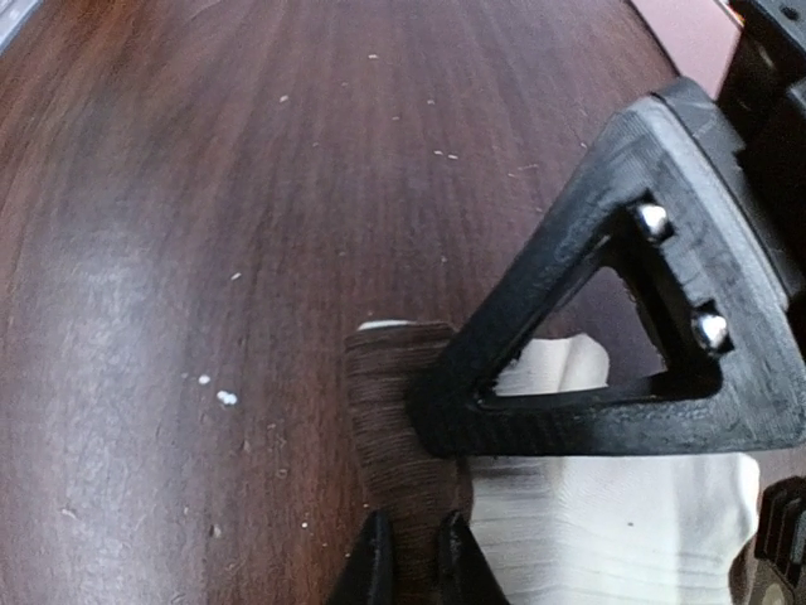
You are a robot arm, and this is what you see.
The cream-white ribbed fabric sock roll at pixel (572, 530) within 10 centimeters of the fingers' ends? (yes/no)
yes
